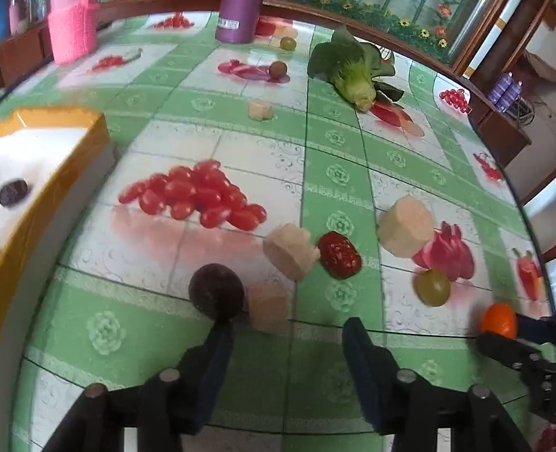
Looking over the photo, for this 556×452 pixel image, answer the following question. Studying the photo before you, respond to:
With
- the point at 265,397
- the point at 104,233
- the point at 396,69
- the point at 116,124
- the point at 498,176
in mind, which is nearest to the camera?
the point at 265,397

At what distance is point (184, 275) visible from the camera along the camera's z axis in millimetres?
134

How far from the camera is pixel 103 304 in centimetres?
11.4

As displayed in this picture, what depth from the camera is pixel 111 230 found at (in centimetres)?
13.7

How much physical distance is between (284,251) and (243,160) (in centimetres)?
9.0

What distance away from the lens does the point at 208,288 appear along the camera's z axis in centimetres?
11.2

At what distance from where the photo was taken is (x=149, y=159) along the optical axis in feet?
0.566

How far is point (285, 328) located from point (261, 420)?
5.0 centimetres

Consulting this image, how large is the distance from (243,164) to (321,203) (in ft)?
0.203

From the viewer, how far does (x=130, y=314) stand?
4.55 inches

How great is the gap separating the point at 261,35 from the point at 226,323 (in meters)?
0.467

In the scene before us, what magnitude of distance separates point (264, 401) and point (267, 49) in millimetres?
426

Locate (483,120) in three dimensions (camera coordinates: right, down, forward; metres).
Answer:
(0.998, -0.562, 0.954)

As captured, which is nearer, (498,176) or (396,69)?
(498,176)

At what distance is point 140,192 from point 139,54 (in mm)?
272

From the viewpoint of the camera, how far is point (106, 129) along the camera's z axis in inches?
5.37

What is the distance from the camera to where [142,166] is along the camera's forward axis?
16.7 cm

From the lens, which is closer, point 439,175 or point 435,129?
point 439,175

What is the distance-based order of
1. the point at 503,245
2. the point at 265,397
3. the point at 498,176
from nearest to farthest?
the point at 265,397 → the point at 503,245 → the point at 498,176

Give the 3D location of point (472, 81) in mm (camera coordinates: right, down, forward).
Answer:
(1066, -853, 1037)

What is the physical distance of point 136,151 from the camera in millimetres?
175

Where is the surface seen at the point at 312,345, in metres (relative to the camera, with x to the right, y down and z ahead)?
(0.018, 0.062, 0.129)

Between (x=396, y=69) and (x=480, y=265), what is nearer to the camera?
(x=480, y=265)
